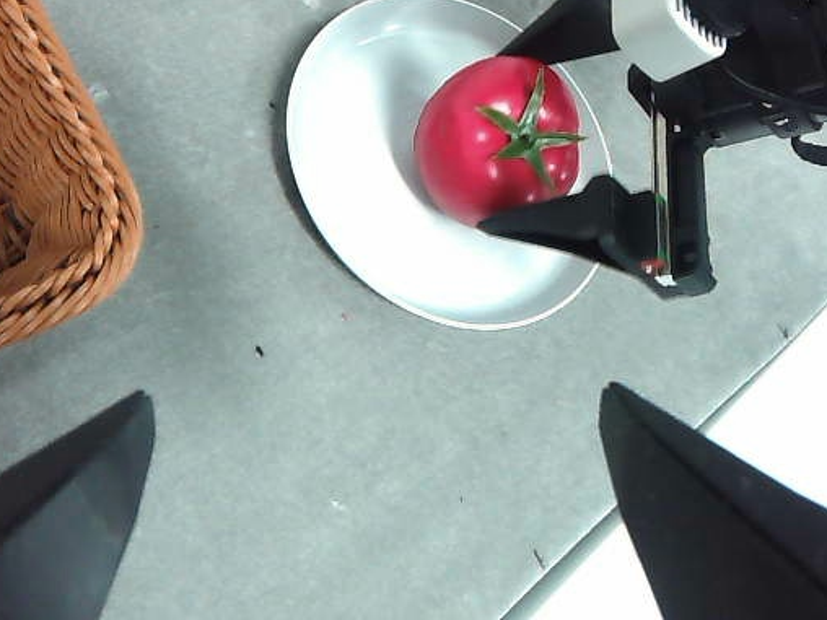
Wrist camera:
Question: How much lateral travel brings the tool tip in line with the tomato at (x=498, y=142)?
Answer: For the tomato at (x=498, y=142): 2.1 in to the right.

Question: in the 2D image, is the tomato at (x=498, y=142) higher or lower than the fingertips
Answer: The tomato at (x=498, y=142) is higher in the 2D image.

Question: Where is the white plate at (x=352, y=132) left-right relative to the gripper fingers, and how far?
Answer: It's 0.6 in to the left.

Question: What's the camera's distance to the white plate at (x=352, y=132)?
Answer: 14.9 in or so.

